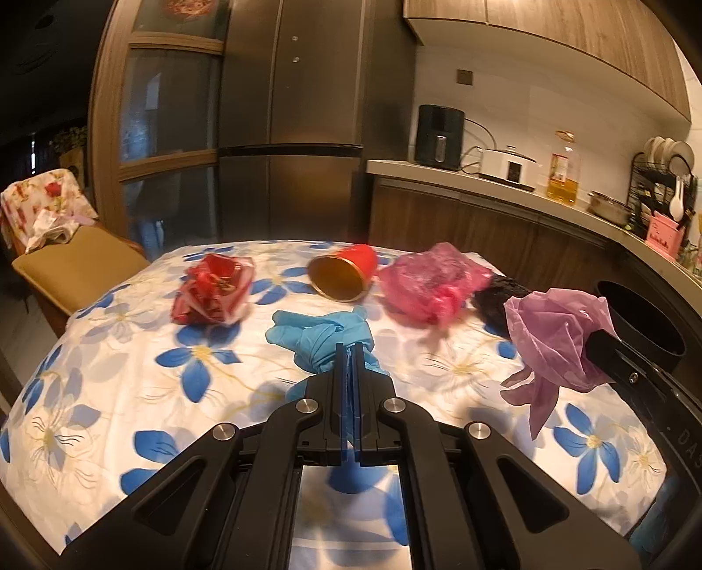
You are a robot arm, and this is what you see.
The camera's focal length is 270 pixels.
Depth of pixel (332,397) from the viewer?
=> 3.3 in
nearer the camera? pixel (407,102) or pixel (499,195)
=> pixel (499,195)
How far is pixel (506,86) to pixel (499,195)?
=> 32.1 in
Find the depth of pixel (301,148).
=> 34.4 in
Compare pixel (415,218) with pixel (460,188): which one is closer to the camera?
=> pixel (460,188)
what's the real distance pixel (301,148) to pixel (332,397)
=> 38.0 in
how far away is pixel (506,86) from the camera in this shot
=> 36.5 in
